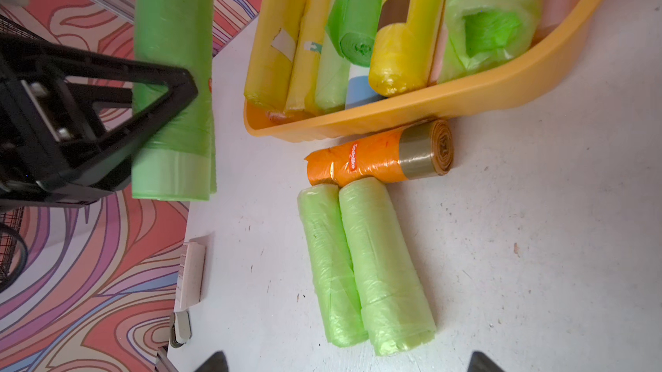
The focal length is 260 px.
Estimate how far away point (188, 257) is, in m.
0.503
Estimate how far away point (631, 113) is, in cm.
16.2
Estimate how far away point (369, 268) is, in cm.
21.8
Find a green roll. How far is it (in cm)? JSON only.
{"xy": [397, 316], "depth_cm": 19.7}
